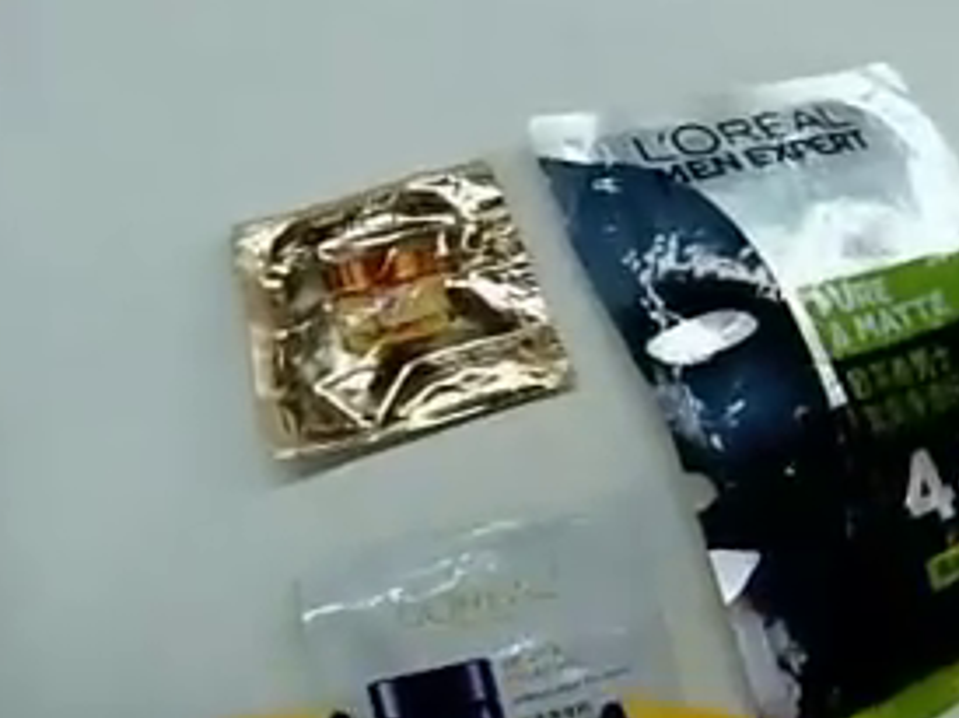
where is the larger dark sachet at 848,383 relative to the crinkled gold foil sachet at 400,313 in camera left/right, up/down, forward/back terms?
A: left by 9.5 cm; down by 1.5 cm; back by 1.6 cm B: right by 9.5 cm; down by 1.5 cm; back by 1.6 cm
B: right by 9.5 cm; down by 1.5 cm; back by 1.6 cm
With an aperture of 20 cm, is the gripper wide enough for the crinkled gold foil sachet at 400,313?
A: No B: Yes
B: Yes
